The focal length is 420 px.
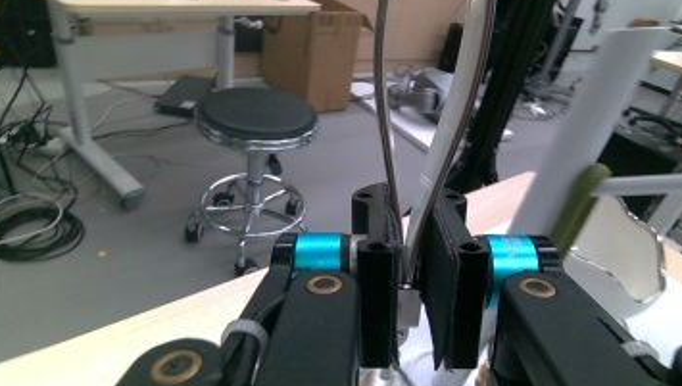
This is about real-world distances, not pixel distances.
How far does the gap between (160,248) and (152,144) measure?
64.4cm

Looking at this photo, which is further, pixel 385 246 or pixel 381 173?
pixel 381 173

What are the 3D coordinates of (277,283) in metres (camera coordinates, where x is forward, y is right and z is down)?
(0.080, -0.012, 0.017)

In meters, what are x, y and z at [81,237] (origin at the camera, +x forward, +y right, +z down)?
(1.236, -0.744, 0.128)

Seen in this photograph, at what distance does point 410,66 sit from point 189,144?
1.867 m

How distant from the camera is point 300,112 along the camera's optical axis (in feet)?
3.742

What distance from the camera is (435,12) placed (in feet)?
9.663

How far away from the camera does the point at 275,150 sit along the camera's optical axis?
1.032 meters

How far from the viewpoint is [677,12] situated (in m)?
3.839

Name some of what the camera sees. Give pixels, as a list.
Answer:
- white strip (467, 87)
- grey wire (381, 95)

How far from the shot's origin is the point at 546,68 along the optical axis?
11.264ft

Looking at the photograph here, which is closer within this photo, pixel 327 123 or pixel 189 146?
pixel 189 146

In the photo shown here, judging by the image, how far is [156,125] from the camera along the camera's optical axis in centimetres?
186.3

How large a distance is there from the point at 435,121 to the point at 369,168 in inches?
26.50

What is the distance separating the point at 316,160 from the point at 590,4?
3.086 m

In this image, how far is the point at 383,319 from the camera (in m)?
0.084

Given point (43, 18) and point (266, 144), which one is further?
point (43, 18)

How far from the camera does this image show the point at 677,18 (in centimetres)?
388.2
